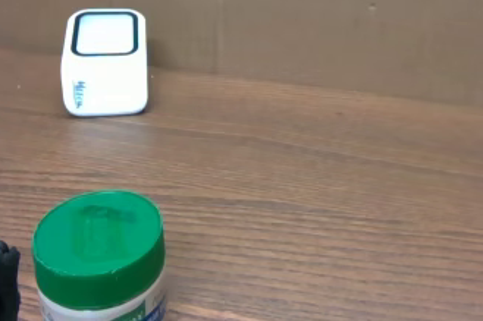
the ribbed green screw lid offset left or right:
Left by 3.4 inches.
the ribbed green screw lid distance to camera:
9.7 inches.
